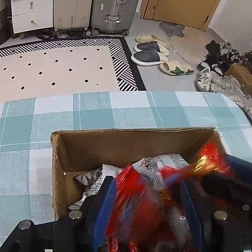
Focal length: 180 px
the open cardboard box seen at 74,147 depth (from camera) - 224 millimetres.
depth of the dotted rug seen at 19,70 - 1194 millimetres.
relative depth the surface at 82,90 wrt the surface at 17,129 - 820 millimetres.
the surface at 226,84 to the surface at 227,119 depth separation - 1015 millimetres.
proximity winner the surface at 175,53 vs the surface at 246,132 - The surface at 246,132.
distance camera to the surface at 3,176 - 263 millimetres.
